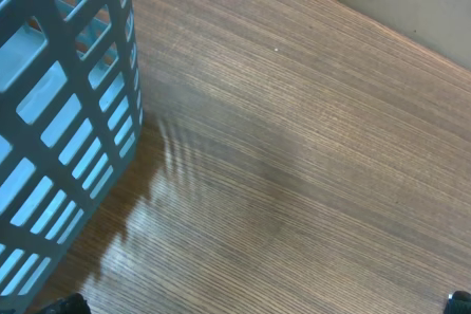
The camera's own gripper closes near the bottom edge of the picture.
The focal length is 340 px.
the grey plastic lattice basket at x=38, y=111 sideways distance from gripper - Left: 100 mm
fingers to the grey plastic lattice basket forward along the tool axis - 76 mm
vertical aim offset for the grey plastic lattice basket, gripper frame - Up: 38 mm
